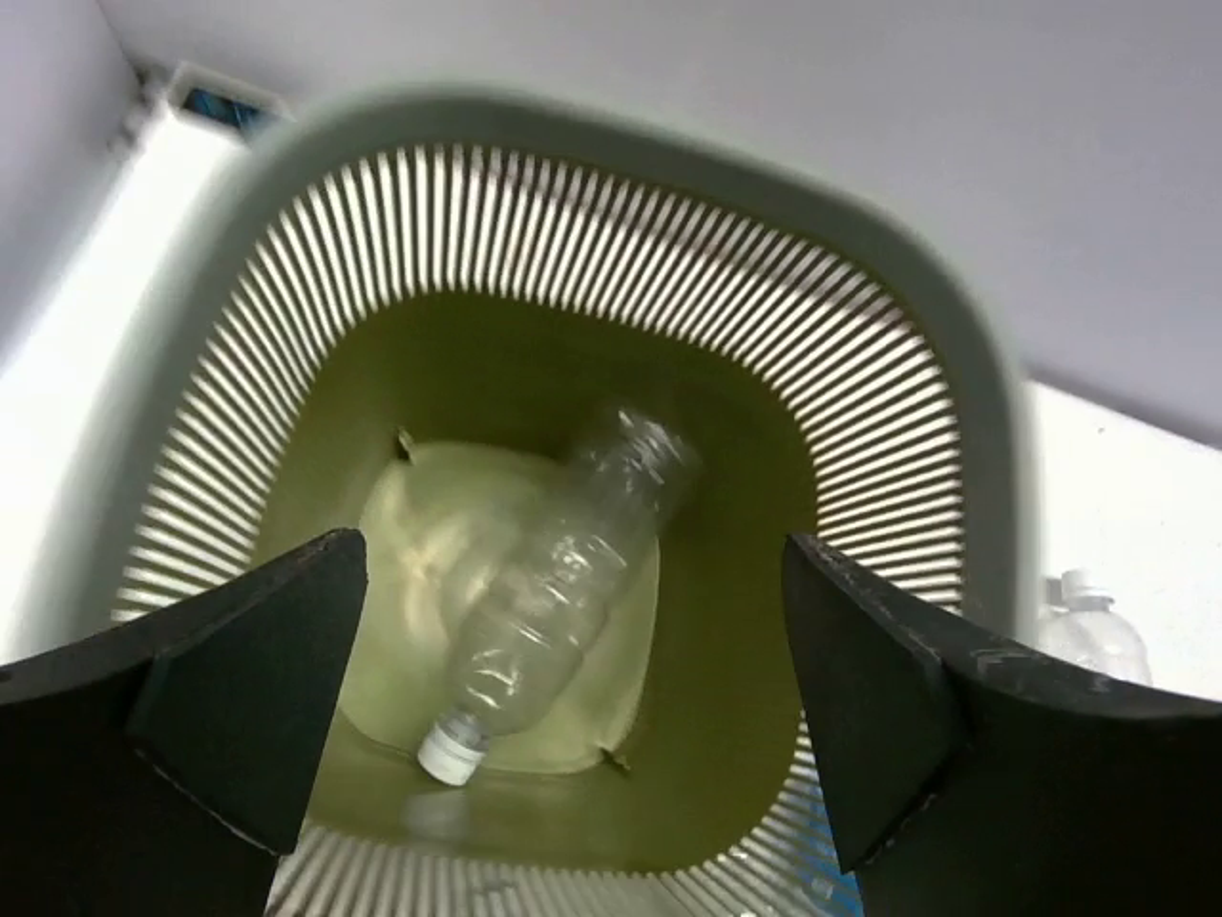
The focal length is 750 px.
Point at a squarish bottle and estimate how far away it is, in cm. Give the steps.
Position in the image: (527, 631)
Endpoints: (439, 777), (656, 422)
Span in pixels = √((656 − 439)² + (777 − 422)²) = 416 px
True span ≈ 23.3 cm
Depth = focal length × true span / span in pixels = 750 × 23.3 / 416 = 42.0 cm
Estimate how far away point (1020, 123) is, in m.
0.408
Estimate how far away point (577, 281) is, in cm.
30.9
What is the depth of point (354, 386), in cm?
33.9
